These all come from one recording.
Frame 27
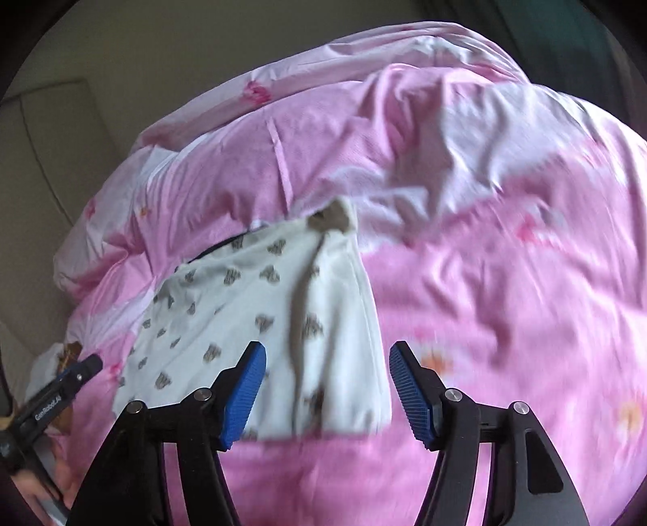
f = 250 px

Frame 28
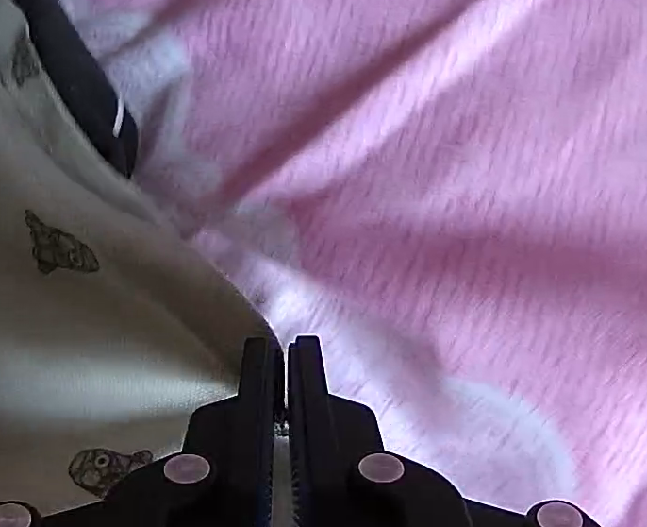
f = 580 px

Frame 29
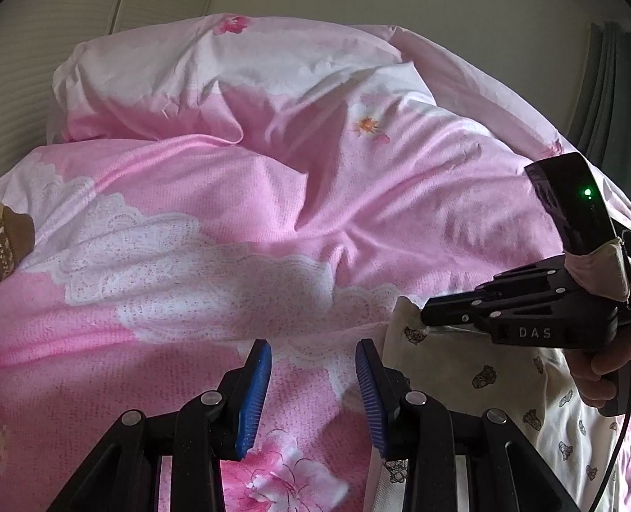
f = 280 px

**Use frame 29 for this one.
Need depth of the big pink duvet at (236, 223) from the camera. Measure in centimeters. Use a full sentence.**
The distance between the lens and the big pink duvet at (236, 223) is 24.1 cm.

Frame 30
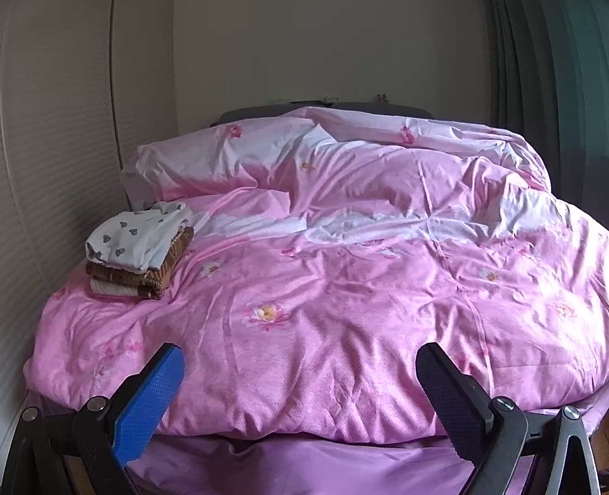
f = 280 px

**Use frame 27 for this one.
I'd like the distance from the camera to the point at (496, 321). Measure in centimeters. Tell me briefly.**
The point at (496, 321) is at a depth of 15.8 cm.

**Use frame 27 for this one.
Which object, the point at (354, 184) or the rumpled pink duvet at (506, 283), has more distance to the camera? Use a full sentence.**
Out of the point at (354, 184) and the rumpled pink duvet at (506, 283), the one further from the camera is the point at (354, 184).

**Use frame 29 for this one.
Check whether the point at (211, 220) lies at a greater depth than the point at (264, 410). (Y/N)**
Y

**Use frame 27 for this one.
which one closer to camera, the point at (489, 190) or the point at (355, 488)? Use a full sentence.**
Of the point at (489, 190) and the point at (355, 488), the camera is closer to the point at (355, 488).

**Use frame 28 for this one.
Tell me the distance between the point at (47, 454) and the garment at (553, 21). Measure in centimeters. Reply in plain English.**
Straight-line distance, the point at (47, 454) to the garment at (553, 21): 16.2 cm.

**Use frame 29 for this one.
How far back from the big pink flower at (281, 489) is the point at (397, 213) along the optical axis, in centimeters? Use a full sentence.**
The extra depth of the point at (397, 213) over the big pink flower at (281, 489) is 21.1 cm.

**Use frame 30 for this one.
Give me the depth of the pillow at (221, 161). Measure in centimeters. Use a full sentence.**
The distance from the camera to the pillow at (221, 161) comes out to 83.7 cm.

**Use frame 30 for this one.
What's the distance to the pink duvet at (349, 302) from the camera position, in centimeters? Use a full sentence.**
The range from the camera to the pink duvet at (349, 302) is 43.7 cm.

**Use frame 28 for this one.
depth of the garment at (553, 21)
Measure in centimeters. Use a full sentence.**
The camera is separated from the garment at (553, 21) by 13.4 cm.

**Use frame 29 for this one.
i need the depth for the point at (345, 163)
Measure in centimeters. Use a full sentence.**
The camera sees the point at (345, 163) at a depth of 30.1 cm.

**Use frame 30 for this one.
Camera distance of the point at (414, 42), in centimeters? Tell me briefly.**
The point at (414, 42) sits 189.7 cm from the camera.

